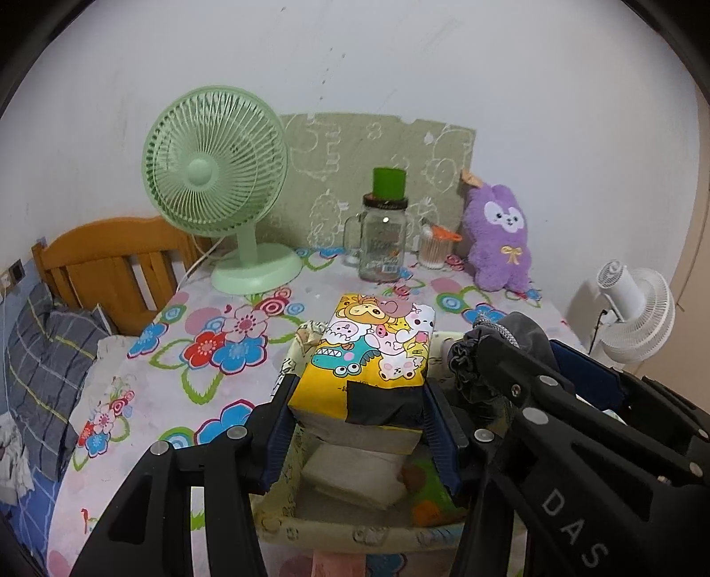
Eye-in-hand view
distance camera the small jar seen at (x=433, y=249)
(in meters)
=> Around 0.490 m
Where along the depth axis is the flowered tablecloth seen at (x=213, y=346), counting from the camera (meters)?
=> Around 0.320 m
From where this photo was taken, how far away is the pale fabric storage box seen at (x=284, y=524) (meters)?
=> Around 0.094 m
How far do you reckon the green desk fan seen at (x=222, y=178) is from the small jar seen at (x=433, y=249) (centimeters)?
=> Around 37.7 cm
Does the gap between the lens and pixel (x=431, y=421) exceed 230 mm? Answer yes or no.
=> No
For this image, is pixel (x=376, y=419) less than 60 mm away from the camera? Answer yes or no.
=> No
